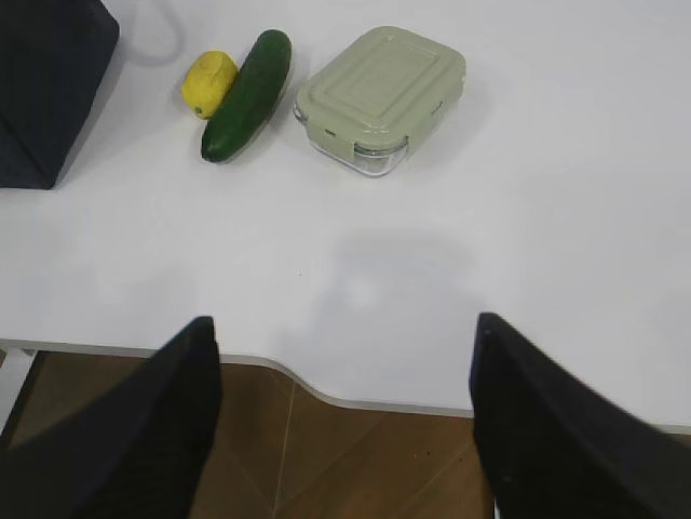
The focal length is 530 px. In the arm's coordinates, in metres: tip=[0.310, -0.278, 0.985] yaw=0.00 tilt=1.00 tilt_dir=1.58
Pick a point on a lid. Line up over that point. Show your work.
Lid: at (380, 92)
Spot straight below the gripper: (344, 491)
Error right in the picture ≈ 0.033 m
Error up in the picture ≈ 0.279 m
Picture right, in the arm's axes = (cos(yaw), sin(yaw)) = (cos(0.00), sin(0.00)) = (1.000, 0.000)
Picture up, in the arm's axes = (-sin(yaw), cos(yaw)) = (0.000, 1.000)
Move = error right * picture right + error up * picture up = 0.033 * (1.000, 0.000) + 0.279 * (0.000, 1.000) = (0.033, 0.279) m
Goal = tip + move = (0.310, -0.278) + (0.033, 0.279) = (0.343, 0.001) m
Length of the move = sqrt(0.033^2 + 0.279^2) = 0.281 m
Lined up to begin with (within 0.02 m)? 0.281 >= 0.02, so no
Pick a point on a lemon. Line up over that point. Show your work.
Lemon: at (212, 75)
Spot straight below the gripper: (344, 491)
Error right in the picture ≈ -0.111 m
Error up in the picture ≈ 0.332 m
Picture right, in the arm's axes = (cos(yaw), sin(yaw)) = (cos(0.00), sin(0.00)) = (1.000, 0.000)
Picture up, in the arm's axes = (-sin(yaw), cos(yaw)) = (0.000, 1.000)
Move = error right * picture right + error up * picture up = -0.111 * (1.000, 0.000) + 0.332 * (0.000, 1.000) = (-0.111, 0.332) m
Goal = tip + move = (0.310, -0.278) + (-0.111, 0.332) = (0.199, 0.054) m
Length of the move = sqrt((-0.111)^2 + 0.332^2) = 0.350 m
Lined up to begin with (within 0.02 m)? 0.350 >= 0.02, so no
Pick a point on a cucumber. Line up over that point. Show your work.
Cucumber: at (248, 103)
Spot straight below the gripper: (344, 491)
Error right in the picture ≈ -0.077 m
Error up in the picture ≈ 0.301 m
Picture right, in the arm's axes = (cos(yaw), sin(yaw)) = (cos(0.00), sin(0.00)) = (1.000, 0.000)
Picture up, in the arm's axes = (-sin(yaw), cos(yaw)) = (0.000, 1.000)
Move = error right * picture right + error up * picture up = -0.077 * (1.000, 0.000) + 0.301 * (0.000, 1.000) = (-0.077, 0.301) m
Goal = tip + move = (0.310, -0.278) + (-0.077, 0.301) = (0.233, 0.023) m
Length of the move = sqrt((-0.077)^2 + 0.301^2) = 0.311 m
Lined up to begin with (within 0.02 m)? 0.311 >= 0.02, so no
